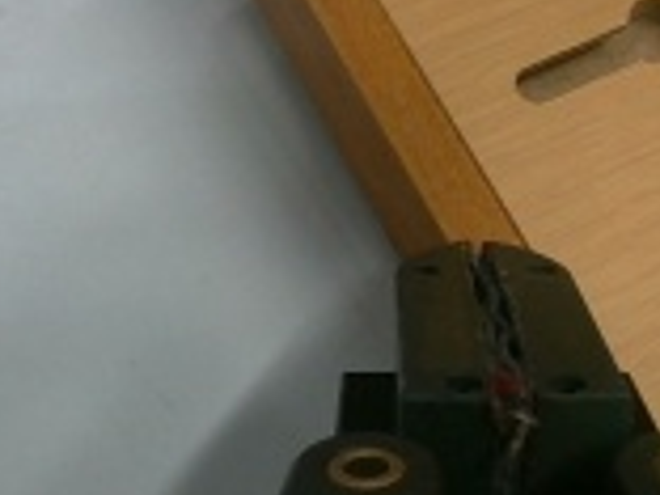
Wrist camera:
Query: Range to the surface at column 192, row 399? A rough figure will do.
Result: That's 12 cm.
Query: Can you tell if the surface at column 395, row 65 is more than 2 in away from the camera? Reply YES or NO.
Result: YES
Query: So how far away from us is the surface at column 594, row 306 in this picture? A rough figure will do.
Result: The surface at column 594, row 306 sits about 10 cm away.
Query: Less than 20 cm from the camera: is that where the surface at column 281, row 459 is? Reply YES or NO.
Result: YES
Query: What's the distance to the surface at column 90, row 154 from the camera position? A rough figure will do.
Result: It's 14 cm away.
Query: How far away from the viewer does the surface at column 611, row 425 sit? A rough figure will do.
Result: The surface at column 611, row 425 sits about 7 cm away.
